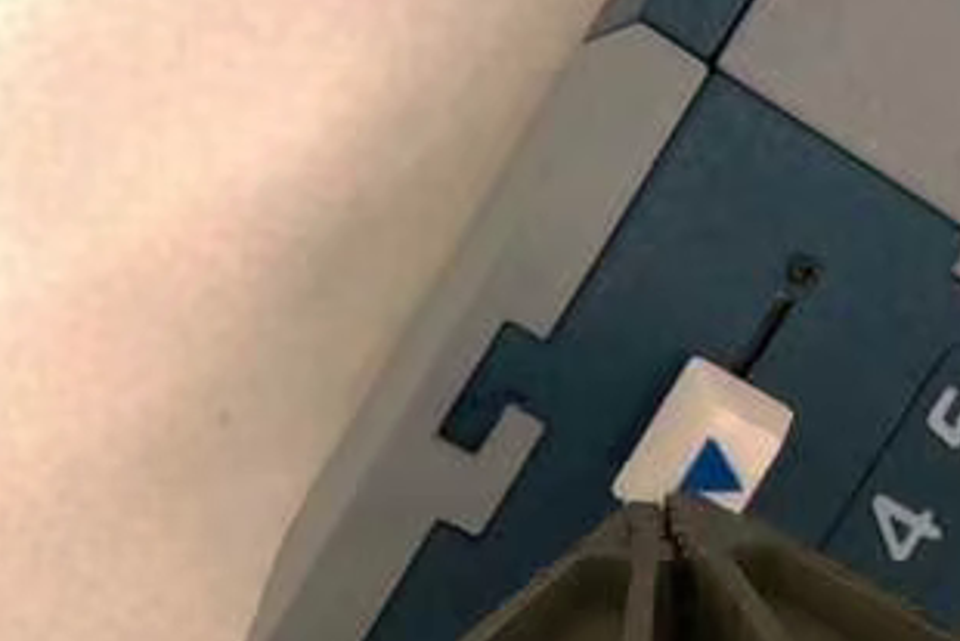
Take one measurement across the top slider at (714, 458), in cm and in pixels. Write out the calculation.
Physical span ≈ 1.4 cm
Endpoints: (651, 421), (758, 484)
Apparent span = √((758 − 651)² + (484 − 421)²) = 124 px
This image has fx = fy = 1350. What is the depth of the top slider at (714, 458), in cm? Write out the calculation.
Distance from the camera = focal length × physical span / apparent span = 1350 × 1.4 / 124 = 15.2 cm
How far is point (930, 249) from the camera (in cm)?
16.0
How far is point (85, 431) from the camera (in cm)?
23.9
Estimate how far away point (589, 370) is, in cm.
15.8
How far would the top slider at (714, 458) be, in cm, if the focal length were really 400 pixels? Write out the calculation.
Distance from the camera = focal length × physical span / apparent span = 400 × 1.4 / 124 = 4.5 cm
